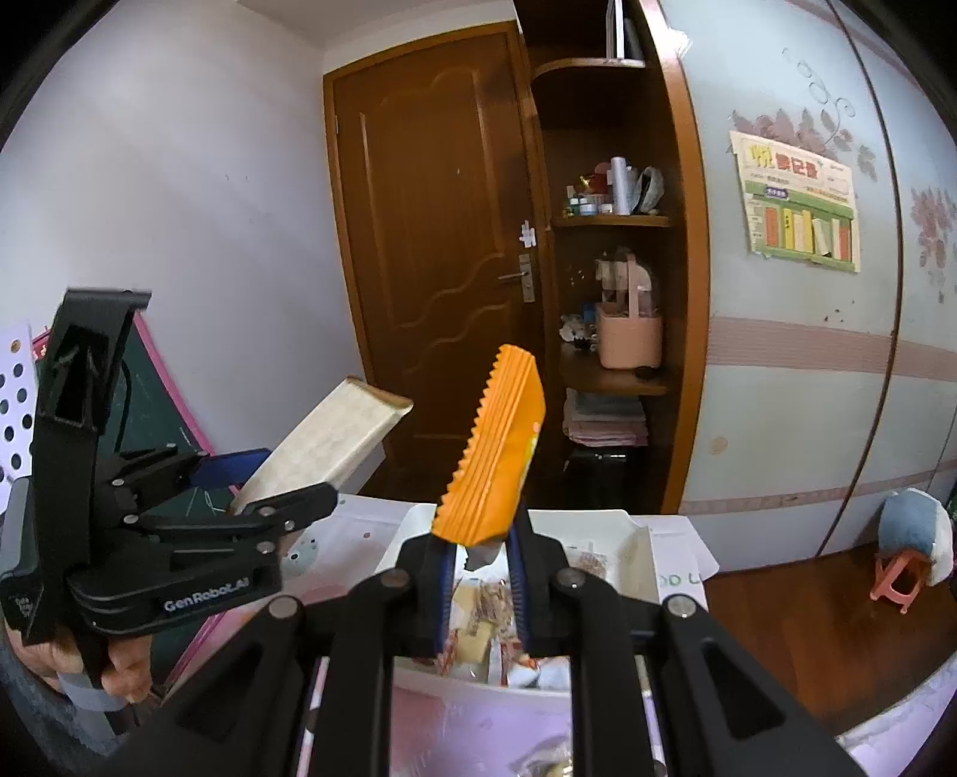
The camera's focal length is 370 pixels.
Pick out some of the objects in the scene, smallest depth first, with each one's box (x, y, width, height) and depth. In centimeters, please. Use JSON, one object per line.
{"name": "wrapped snack", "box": [507, 653, 33, 35], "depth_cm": 27.5}
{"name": "wrapped snack", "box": [537, 656, 34, 36], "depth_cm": 27.6}
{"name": "wrapped snack", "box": [488, 635, 20, 52], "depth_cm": 28.3}
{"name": "wrapped snack", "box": [501, 634, 24, 52], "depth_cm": 32.6}
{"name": "wrapped snack", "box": [447, 662, 41, 21], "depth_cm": 32.6}
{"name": "wrapped snack", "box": [455, 620, 39, 44], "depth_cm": 34.5}
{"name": "wrapped snack", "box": [476, 580, 38, 55], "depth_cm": 37.2}
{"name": "wrapped snack", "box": [449, 580, 31, 50], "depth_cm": 38.4}
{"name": "wrapped snack", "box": [566, 542, 42, 38], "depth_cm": 40.8}
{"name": "wooden corner shelf", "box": [551, 214, 121, 14], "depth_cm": 70.9}
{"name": "pink basket", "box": [596, 303, 66, 66], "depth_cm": 92.1}
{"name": "wooden corner shelf", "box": [560, 343, 109, 53], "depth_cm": 101.2}
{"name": "brown wooden door", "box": [333, 33, 211, 465], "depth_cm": 122.6}

